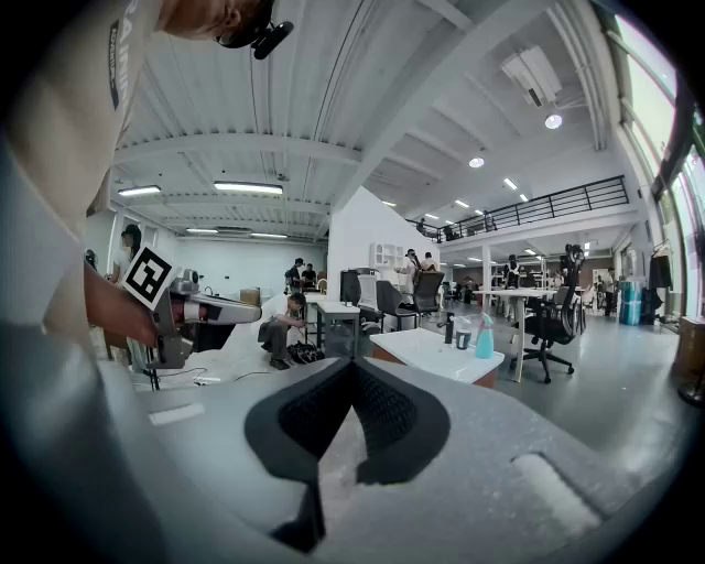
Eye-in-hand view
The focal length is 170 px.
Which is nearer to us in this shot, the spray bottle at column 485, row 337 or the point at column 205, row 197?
The spray bottle at column 485, row 337.
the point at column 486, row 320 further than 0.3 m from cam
Yes.
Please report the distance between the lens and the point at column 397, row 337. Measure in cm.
94.5 cm.
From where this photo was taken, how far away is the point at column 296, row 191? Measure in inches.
118.5 in.
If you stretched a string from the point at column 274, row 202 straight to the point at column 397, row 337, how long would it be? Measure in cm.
368.6 cm.
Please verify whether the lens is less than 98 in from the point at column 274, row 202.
No.
